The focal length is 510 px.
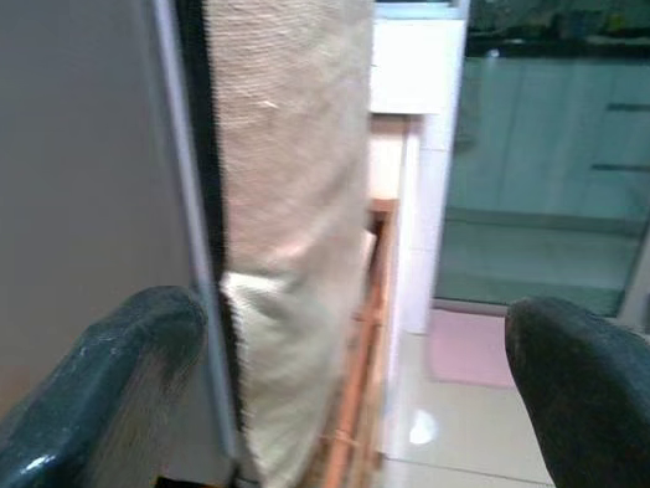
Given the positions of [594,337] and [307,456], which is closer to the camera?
[594,337]

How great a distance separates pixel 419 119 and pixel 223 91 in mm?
568

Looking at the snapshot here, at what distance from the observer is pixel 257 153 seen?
0.188m

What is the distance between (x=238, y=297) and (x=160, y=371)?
131mm

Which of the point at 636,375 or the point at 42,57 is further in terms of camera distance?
the point at 42,57

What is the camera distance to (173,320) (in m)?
0.082

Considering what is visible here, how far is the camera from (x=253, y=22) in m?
0.168

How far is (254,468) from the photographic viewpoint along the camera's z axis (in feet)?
0.815

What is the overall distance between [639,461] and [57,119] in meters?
0.198

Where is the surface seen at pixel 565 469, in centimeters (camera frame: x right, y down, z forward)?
(3.7, 3.5, 7.7)

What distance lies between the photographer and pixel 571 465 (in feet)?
0.247

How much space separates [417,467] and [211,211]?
103.4cm

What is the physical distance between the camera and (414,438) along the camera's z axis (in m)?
1.138

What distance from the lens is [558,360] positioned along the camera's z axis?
3.19 inches

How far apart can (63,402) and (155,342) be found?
17 millimetres

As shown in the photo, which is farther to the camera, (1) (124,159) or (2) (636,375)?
(1) (124,159)

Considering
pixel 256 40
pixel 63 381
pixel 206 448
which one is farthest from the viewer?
pixel 206 448

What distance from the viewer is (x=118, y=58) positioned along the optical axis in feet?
0.555

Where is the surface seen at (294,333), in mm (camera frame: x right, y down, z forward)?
(-14, 42, 229)

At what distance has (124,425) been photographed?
0.206ft

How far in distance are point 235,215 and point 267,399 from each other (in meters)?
0.089

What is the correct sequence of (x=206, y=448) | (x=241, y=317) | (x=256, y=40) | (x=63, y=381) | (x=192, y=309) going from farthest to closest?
(x=206, y=448), (x=241, y=317), (x=256, y=40), (x=192, y=309), (x=63, y=381)

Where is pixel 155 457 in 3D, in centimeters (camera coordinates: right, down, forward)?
(-2.7, 3.4, 7.8)
